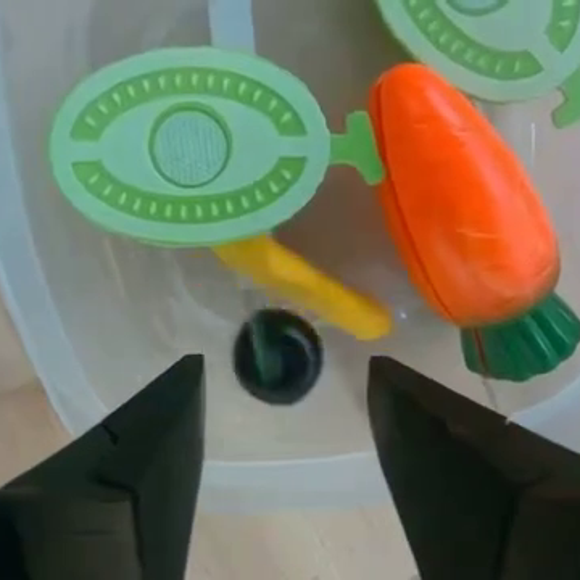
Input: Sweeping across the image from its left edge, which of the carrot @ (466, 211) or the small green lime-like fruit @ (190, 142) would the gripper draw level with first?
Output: The small green lime-like fruit.
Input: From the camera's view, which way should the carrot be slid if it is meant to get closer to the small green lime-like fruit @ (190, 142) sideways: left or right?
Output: Left.
